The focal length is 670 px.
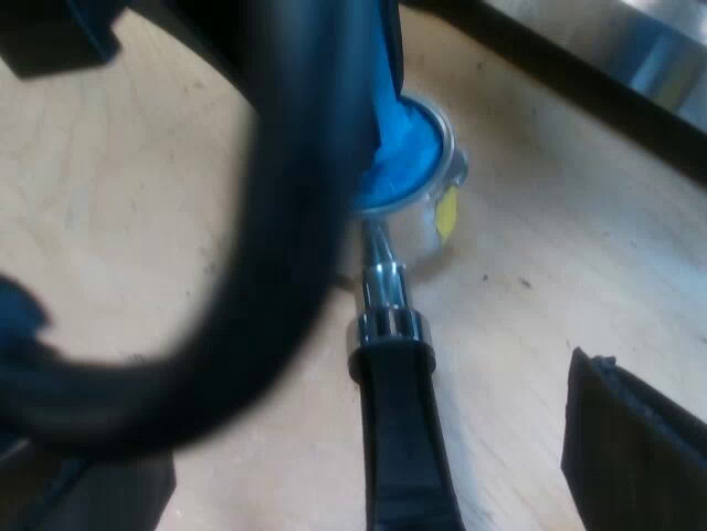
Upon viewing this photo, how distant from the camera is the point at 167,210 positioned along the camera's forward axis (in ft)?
0.824

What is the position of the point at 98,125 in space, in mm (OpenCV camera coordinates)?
(-108, -62, 278)

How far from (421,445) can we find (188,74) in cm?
19.9

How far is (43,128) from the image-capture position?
0.278m

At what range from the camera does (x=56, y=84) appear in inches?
11.50

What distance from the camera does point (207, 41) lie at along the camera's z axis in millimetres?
139

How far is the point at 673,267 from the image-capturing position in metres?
0.229

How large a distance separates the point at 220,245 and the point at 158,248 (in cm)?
2.2

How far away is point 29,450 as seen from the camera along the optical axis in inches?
3.15

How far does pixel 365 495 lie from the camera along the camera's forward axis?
189 mm

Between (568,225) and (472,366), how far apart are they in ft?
0.221

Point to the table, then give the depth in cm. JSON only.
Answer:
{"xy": [531, 332], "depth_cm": 21.7}

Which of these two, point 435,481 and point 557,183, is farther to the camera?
point 557,183

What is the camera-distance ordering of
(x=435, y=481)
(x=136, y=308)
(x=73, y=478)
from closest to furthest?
(x=73, y=478)
(x=435, y=481)
(x=136, y=308)

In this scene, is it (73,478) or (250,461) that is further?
(250,461)

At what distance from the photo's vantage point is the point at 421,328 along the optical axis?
196 mm

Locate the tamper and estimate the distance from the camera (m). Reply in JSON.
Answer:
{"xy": [408, 144], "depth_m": 0.204}

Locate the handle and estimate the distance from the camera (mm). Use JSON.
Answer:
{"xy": [400, 443], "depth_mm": 174}

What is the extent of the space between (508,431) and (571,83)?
0.151m

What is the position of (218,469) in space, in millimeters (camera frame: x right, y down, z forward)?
(-42, 55, 196)
